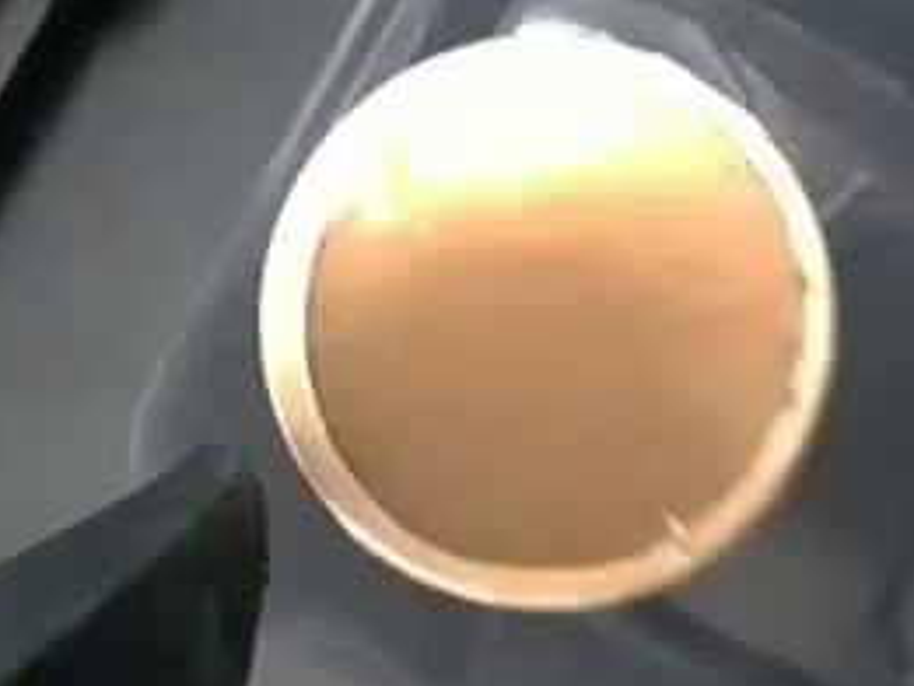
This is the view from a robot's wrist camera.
Depth to the brown-topped jar, please.
[A] 4 centimeters
[B] 12 centimeters
[C] 21 centimeters
[D] 7 centimeters
[B]
To grasp the brown-topped jar, what opening width is needed?
[A] 8 centimeters
[B] 4 centimeters
[C] 6 centimeters
[D] 12 centimeters
[C]
